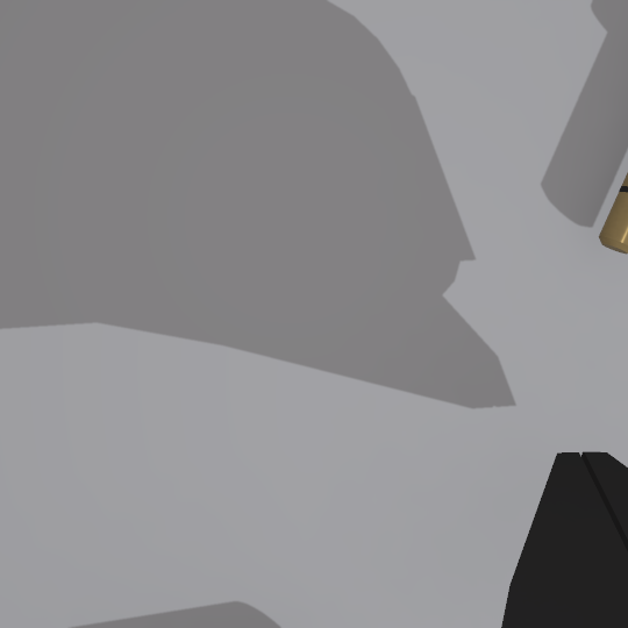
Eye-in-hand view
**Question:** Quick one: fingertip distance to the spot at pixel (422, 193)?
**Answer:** 2.1 inches

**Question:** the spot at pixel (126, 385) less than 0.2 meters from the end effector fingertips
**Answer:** Yes

